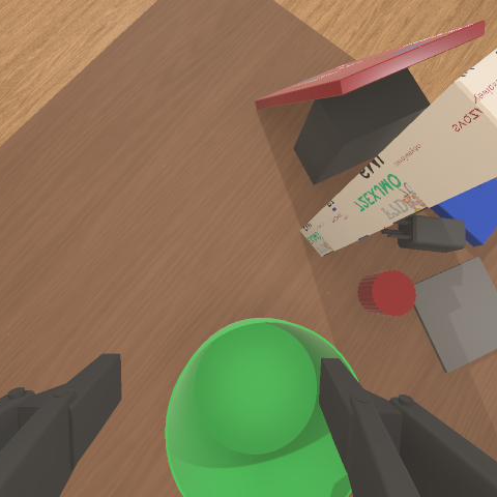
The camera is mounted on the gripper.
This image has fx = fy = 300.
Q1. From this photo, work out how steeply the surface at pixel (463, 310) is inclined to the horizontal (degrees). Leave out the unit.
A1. 0

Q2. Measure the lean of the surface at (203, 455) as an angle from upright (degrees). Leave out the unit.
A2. 6

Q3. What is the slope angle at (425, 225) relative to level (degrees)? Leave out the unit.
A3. 0

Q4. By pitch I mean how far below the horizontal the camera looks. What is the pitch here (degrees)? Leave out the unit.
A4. 79

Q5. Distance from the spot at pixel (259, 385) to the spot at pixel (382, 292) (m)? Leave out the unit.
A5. 0.122

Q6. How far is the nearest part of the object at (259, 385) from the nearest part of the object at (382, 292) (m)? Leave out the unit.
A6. 0.057

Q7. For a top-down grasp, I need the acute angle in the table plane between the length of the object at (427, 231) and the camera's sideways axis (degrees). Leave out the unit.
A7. 5

